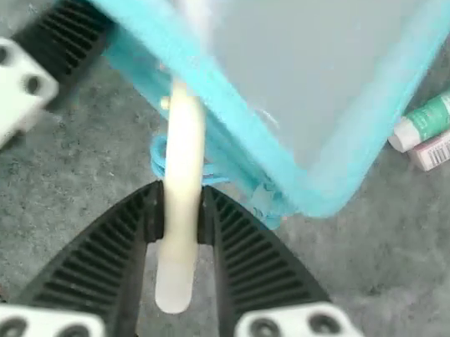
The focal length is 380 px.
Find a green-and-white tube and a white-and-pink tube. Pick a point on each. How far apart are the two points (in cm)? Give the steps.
Green-and-white tube: pixel (434, 115), depth ≈ 24.5 cm
White-and-pink tube: pixel (445, 144), depth ≈ 25.4 cm
Gap in the image plane ≈ 2.2 cm
Depth gap = 25.4 - 24.5 = 0.9 cm
Straight-line distance = √(gap in the image plane² + depth gap²) = √(2.2² + 0.9²) = 2.4 cm
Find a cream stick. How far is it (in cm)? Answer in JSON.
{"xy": [181, 153], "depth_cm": 12.4}
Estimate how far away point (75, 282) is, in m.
0.085
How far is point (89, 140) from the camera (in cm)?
24.7
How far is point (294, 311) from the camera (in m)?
0.077
